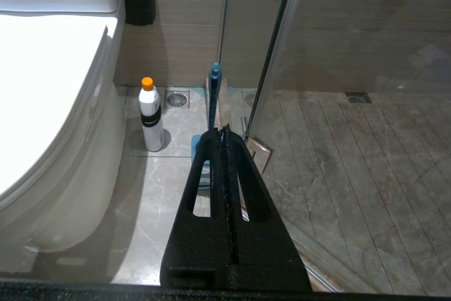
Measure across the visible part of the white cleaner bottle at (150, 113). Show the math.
Physical size ≈ 5.8 cm
Opposite edges: (140, 115), (161, 113)
Size in pixels = √((161 − 140)² + (115 − 113)²) = 21 px
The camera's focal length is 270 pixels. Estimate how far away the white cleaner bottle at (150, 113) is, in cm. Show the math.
Distance from the camera = focal length × physical size ÷ size in pixels = 270 × 5.8 ÷ 21 = 74.6 cm
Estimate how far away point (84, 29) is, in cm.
56.7
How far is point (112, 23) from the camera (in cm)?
60.9
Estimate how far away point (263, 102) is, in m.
0.448
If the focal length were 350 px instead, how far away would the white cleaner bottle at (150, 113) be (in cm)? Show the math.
Distance from the camera = focal length × physical size ÷ size in pixels = 350 × 5.8 ÷ 21 = 96.7 cm
